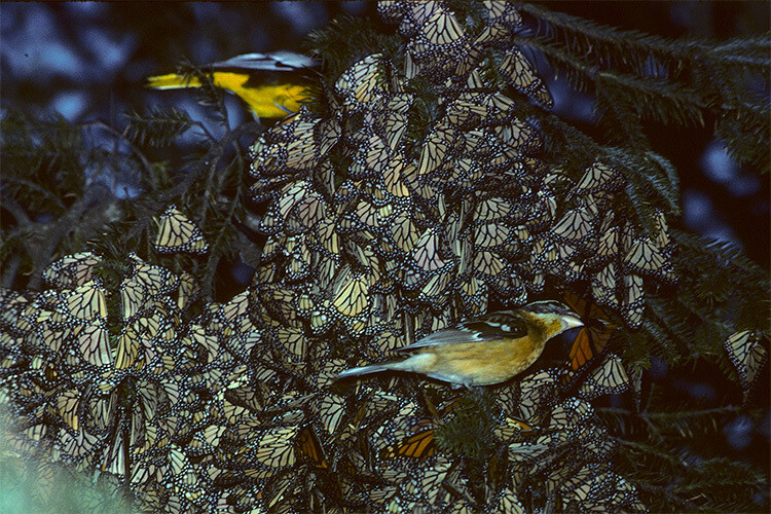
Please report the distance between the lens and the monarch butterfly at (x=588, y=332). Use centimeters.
60.4 centimeters.

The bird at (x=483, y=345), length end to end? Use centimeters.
17.9 centimeters.

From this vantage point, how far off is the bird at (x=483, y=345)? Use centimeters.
57.2 centimeters.

